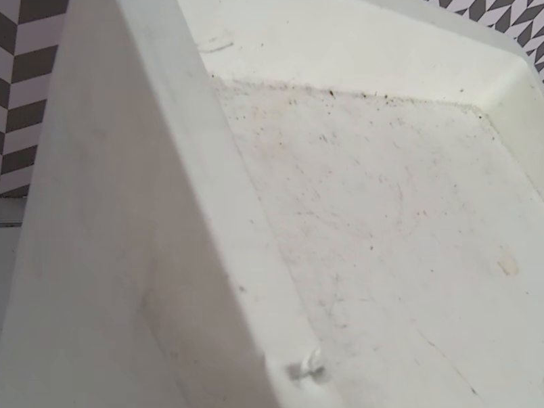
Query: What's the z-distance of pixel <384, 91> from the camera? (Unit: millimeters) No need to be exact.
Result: Roughly 226 mm from the viewpoint.
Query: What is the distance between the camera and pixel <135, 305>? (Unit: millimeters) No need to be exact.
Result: Looks like 114 mm.
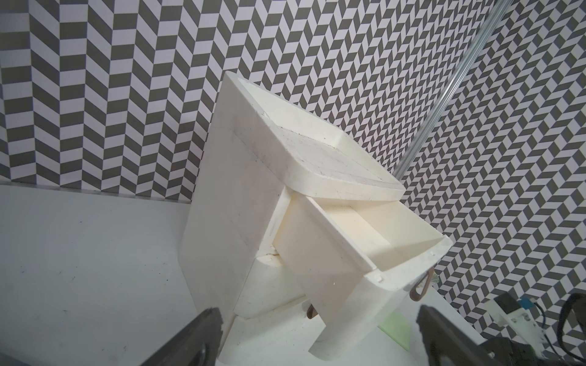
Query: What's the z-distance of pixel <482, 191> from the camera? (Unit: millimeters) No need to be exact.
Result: Roughly 667 mm from the viewpoint.
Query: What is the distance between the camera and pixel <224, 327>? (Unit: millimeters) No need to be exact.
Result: Looks like 235 mm.
